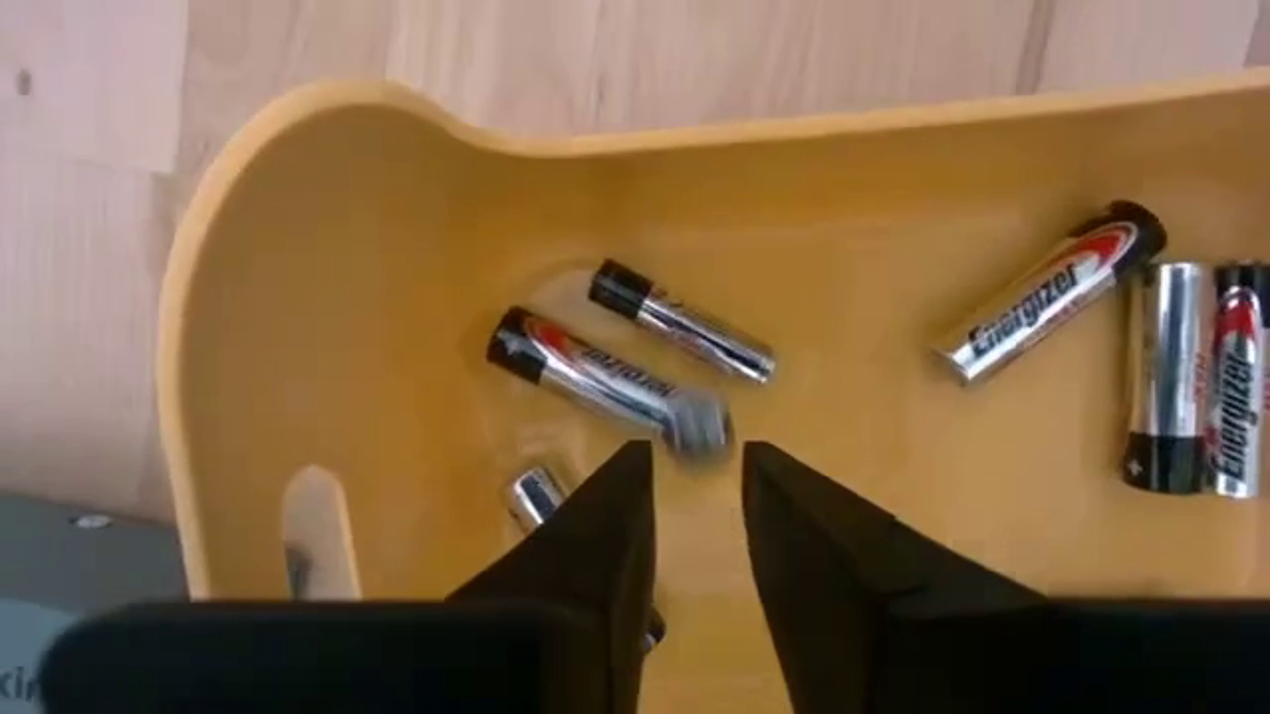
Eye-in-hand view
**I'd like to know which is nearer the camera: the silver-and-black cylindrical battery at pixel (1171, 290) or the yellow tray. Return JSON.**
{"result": "yellow tray"}

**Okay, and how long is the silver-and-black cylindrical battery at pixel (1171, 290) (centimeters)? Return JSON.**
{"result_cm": 4.9}

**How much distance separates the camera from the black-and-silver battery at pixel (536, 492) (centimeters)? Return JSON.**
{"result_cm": 15.0}

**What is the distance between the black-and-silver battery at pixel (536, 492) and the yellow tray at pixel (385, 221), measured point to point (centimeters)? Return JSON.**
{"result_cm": 7.2}

